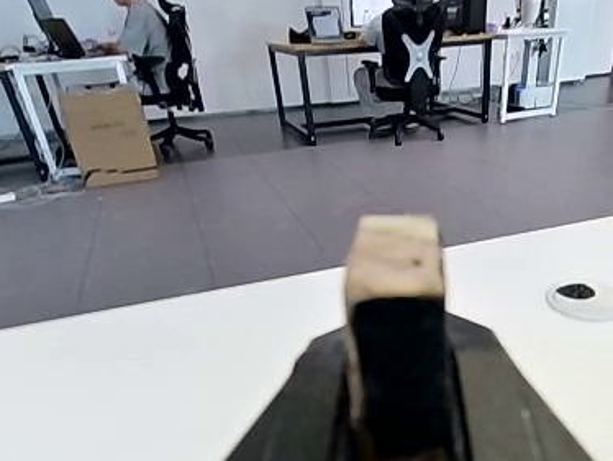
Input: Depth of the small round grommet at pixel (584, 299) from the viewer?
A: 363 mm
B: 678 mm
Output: A
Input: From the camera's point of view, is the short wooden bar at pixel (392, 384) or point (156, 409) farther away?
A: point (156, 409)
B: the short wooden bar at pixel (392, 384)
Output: A
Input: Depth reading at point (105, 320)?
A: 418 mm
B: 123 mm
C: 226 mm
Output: A
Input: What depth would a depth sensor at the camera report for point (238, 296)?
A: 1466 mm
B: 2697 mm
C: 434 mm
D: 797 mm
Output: C
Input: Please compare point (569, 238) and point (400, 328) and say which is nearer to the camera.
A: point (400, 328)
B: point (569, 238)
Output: A
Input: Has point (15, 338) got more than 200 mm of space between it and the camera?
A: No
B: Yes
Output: B
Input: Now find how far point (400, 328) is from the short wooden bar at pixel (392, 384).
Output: 8 mm
